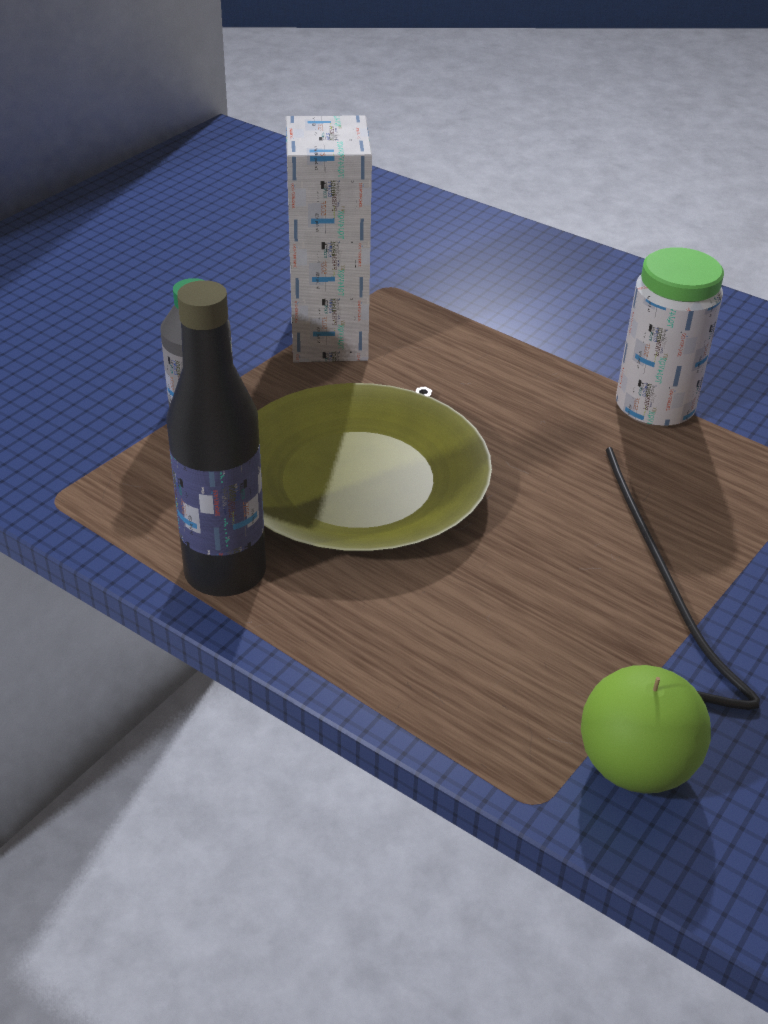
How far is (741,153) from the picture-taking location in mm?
3516

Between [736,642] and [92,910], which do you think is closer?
[736,642]

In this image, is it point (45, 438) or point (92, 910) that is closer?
point (45, 438)

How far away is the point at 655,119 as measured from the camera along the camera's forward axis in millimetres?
3679

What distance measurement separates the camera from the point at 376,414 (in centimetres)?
103.2

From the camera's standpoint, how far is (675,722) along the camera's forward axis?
0.719m

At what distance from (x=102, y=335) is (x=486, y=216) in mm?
442

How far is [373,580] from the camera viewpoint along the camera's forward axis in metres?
0.898

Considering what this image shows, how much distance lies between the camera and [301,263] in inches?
40.94

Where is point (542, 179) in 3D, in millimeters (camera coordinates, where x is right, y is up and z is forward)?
(432, 906, 3362)

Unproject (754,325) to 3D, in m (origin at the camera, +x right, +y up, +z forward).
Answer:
(0.351, 0.177, 1.171)

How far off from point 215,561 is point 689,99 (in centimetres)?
338.4

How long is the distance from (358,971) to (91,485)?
0.918 metres

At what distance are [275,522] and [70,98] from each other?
63.8 cm

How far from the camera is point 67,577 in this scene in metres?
0.908

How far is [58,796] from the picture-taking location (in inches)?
71.32

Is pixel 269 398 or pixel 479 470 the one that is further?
pixel 269 398
